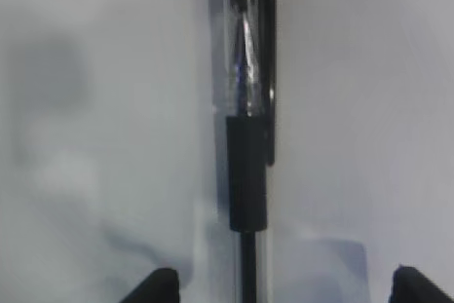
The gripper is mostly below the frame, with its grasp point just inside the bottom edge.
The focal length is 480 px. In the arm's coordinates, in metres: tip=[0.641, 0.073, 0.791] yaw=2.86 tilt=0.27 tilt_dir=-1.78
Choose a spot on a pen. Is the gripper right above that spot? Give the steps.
Pen: at (248, 183)
Spot straight below the gripper: (284, 284)
Error right in the picture ≈ -0.009 m
Error up in the picture ≈ 0.029 m
Picture right, in the arm's axes = (cos(yaw), sin(yaw)) = (cos(2.86), sin(2.86)) = (-0.961, 0.278)
Picture up, in the arm's axes = (-sin(yaw), cos(yaw)) = (-0.278, -0.961)
Move = error right × picture right + error up × picture up = -0.009 × (-0.961, 0.278) + 0.029 × (-0.278, -0.961) = (0.001, -0.030) m
Goal = tip + move = (0.641, 0.073) + (0.001, -0.030) = (0.642, 0.043) m
Distance to move = √(0.001² + (-0.030)²) = 0.030 m
Lined up (within 0.02 m)? 0.030 ≥ 0.02, so no
